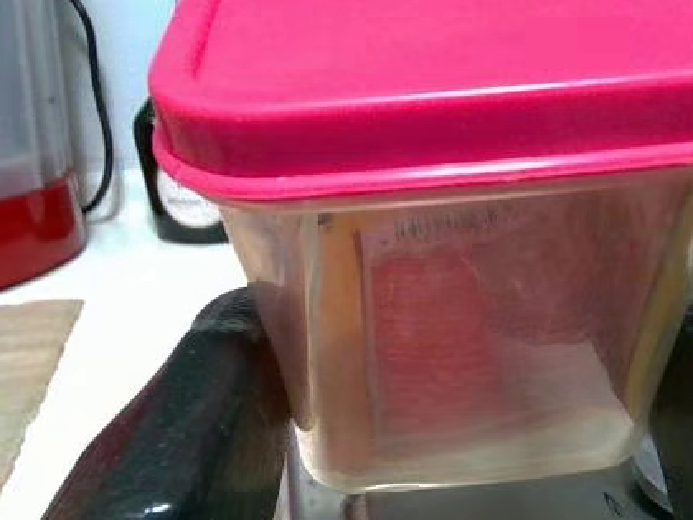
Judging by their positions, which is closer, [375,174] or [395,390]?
[375,174]

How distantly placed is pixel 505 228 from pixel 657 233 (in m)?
0.016

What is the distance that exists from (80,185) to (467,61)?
1.844ft

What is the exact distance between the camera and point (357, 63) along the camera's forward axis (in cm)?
6.3

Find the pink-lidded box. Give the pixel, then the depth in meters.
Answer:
(471, 172), 0.058 meters

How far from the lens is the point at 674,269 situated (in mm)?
69

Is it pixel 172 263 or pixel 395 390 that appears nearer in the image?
pixel 395 390

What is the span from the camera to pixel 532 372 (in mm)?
85

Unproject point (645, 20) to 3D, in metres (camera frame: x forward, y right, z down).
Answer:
(0.064, 0.030, -0.024)

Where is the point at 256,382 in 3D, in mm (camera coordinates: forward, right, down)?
(78, -10, 14)

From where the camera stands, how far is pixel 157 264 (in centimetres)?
47.7

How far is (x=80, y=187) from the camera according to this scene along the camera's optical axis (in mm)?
572

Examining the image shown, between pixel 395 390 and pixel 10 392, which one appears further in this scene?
pixel 10 392

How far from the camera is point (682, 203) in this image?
6.3cm

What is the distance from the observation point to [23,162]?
0.440 metres

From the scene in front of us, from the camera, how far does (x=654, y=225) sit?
0.065 m

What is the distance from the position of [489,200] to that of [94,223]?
0.561 metres
